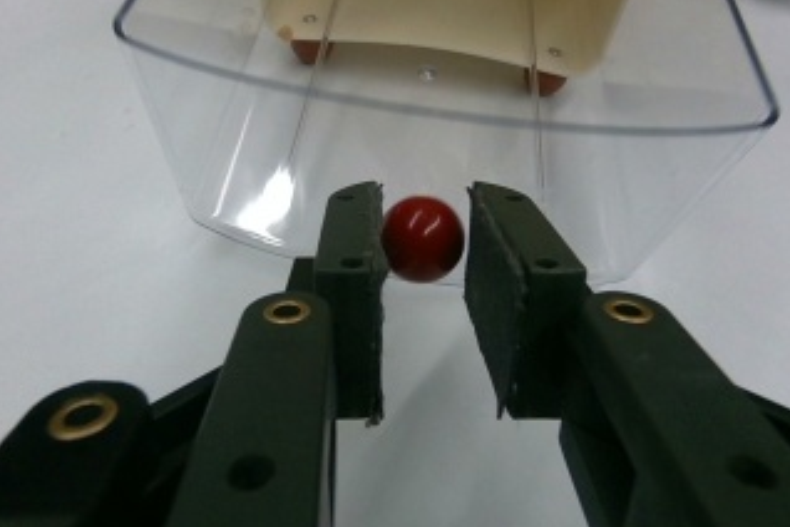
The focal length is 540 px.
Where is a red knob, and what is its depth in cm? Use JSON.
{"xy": [423, 239], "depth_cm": 10.5}
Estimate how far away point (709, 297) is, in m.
0.156
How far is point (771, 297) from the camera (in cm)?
15.8
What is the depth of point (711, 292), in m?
0.158
